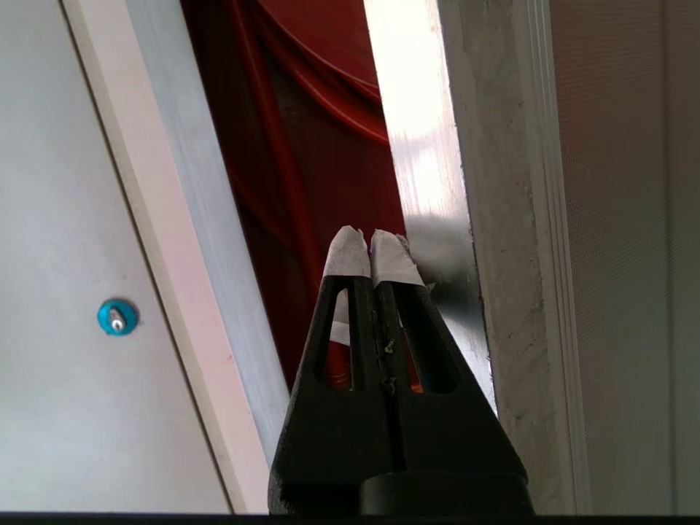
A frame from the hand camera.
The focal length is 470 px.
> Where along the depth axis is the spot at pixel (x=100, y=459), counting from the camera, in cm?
Roughly 64.9 cm from the viewpoint.
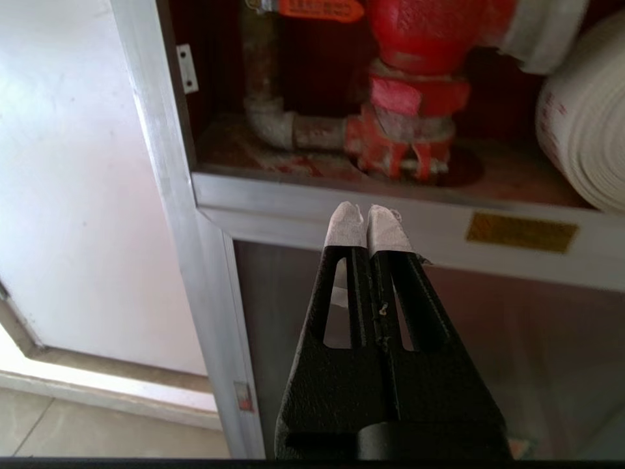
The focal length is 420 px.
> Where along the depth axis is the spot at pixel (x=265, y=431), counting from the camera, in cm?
Roughly 73.2 cm from the viewpoint.
